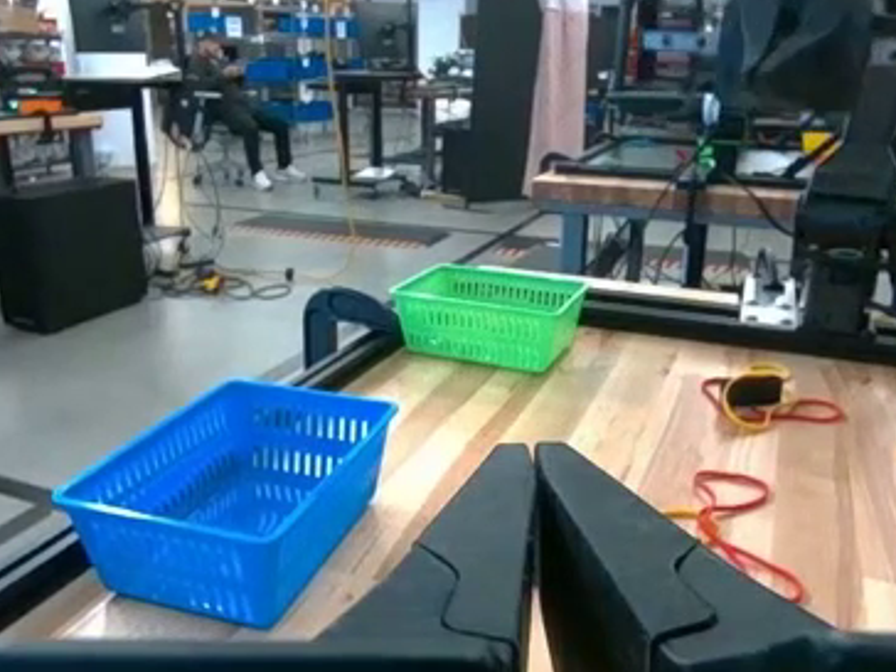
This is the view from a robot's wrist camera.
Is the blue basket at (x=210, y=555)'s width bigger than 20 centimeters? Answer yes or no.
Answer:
no
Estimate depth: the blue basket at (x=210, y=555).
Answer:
33.6 centimeters
